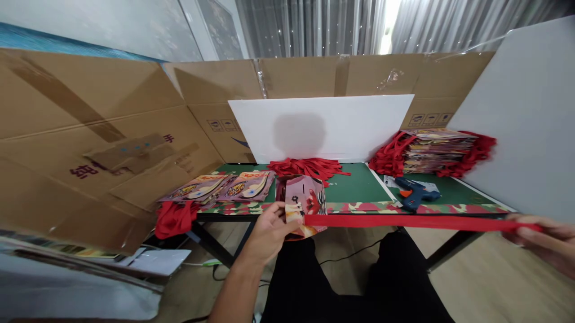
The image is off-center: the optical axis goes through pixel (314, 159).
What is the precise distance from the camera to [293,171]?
0.720 metres

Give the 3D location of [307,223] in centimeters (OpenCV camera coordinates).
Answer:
(-1.3, 15.9, 27.1)

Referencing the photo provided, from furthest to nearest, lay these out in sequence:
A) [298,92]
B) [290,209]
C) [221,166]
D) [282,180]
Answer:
[221,166], [298,92], [282,180], [290,209]

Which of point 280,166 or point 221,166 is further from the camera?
point 221,166

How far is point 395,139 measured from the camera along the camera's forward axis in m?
0.670

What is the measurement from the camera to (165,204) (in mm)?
505

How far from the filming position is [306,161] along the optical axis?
0.781 meters

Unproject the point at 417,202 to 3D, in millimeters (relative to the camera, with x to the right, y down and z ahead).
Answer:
(349, 189, 484)

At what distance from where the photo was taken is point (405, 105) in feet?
1.973

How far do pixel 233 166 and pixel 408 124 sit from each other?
0.983 m

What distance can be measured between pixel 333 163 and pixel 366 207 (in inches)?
14.25

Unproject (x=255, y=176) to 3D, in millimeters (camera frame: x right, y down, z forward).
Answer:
(-281, 100, 686)

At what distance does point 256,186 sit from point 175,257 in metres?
0.671

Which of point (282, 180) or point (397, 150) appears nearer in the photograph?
point (282, 180)

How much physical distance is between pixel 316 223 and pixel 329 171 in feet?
1.538

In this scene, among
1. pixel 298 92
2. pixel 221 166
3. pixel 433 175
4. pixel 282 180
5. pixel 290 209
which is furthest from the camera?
pixel 221 166

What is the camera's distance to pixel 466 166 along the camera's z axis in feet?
1.986

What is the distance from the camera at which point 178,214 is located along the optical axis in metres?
0.494

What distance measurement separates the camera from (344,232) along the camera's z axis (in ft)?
3.477

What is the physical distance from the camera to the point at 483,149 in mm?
566

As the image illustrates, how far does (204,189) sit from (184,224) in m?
0.161

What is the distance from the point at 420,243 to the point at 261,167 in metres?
1.265

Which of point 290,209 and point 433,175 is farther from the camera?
point 433,175
